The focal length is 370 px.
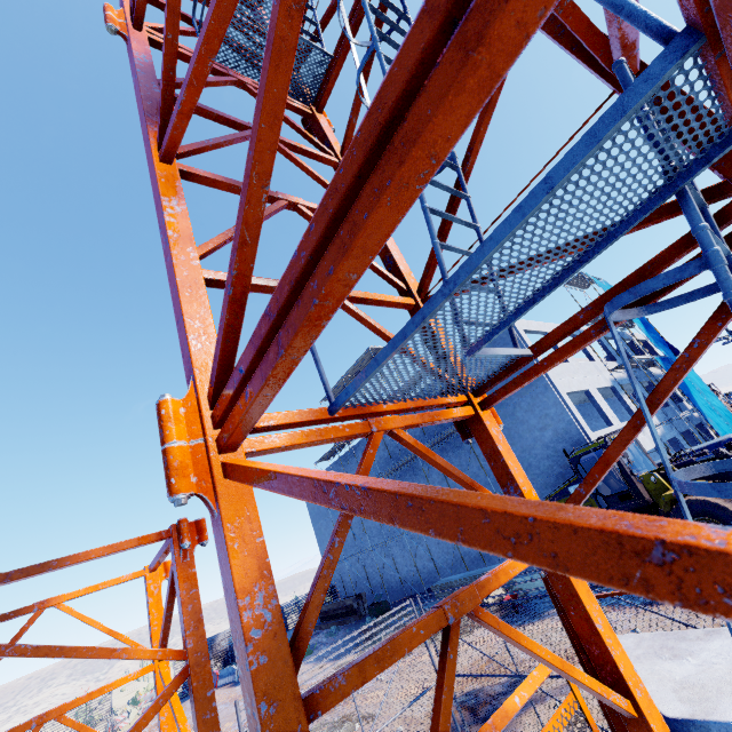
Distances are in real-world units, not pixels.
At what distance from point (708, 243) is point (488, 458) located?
218cm

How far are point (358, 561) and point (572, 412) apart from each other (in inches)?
840

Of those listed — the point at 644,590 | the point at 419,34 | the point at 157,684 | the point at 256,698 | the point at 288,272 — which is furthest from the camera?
the point at 157,684

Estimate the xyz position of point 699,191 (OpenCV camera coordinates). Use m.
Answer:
(1.90, -0.99, 2.09)

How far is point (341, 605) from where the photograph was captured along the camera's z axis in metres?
27.1

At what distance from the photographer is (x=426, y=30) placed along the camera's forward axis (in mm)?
753

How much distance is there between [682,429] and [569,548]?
32.7m

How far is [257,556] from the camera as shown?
67.5 inches

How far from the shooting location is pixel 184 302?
90.4 inches

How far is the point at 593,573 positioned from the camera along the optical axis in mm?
531

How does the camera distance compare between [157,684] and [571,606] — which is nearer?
[571,606]

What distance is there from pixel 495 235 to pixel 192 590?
13.9 feet

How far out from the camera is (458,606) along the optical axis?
7.06 ft

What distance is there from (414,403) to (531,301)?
123 cm

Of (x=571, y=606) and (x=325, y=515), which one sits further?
(x=325, y=515)

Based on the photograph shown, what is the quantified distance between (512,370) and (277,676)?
2.58 meters

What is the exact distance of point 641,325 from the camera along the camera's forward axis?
26.8 m

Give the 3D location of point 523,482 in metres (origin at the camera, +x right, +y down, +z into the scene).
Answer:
(1.32, 0.98, 3.08)

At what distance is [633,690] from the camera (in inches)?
96.3

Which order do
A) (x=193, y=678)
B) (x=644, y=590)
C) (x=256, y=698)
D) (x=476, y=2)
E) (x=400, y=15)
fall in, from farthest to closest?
(x=400, y=15) > (x=193, y=678) > (x=256, y=698) > (x=476, y=2) > (x=644, y=590)

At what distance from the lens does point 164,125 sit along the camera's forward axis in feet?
9.56

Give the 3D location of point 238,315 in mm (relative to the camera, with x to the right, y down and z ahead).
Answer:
(-621, -248, 1782)
